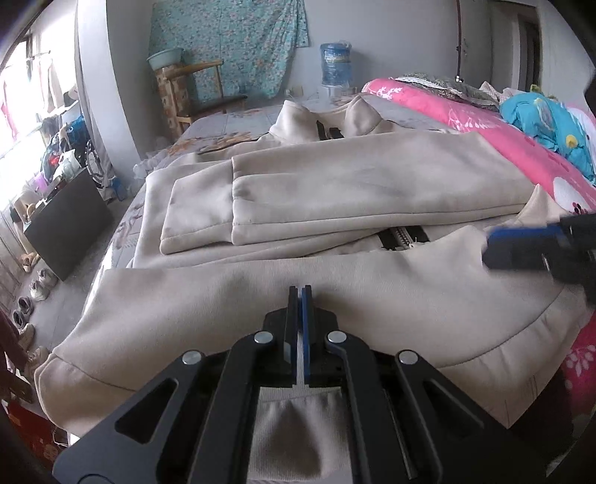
### Which is more close to camera, the grey floral bed at (231, 123) or the beige fleece zip jacket at (335, 194)?
beige fleece zip jacket

### For my depth test, please say which of the spot at (455, 95) and the spot at (379, 58) is the farther object.
spot at (379, 58)

### Determine the distance from the grey floral bed at (231, 123) to the beige fleece zip jacket at (335, 194). Use cm.
43.0

### Tell me the distance between the camera and the spot at (132, 189). Use cm.
131.0

### Camera-to-spot at (409, 153) range, in cm?
24.8

### What's the distance between the spot at (413, 309) and the spot at (409, 153), in cm?
21.2

### Give me the direct distance from the spot at (455, 95) to the spot at (132, 189). Use cm.
190.4

### how far between the spot at (221, 241) and the spot at (379, 58)
Use cm.
236.8

